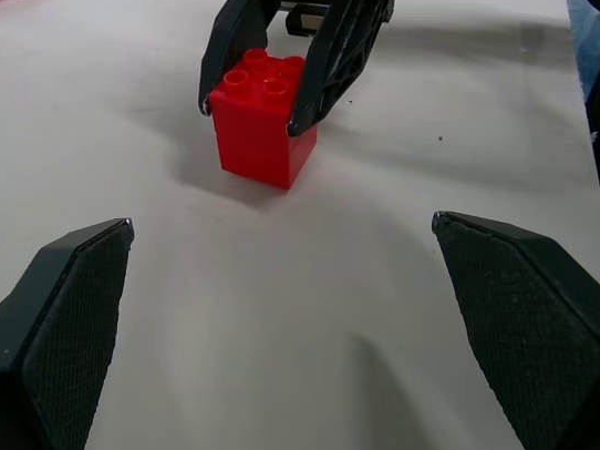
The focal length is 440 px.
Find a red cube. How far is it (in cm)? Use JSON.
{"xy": [251, 101], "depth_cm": 15.0}
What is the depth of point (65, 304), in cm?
6.7
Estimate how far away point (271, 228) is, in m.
0.163
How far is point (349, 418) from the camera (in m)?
0.111
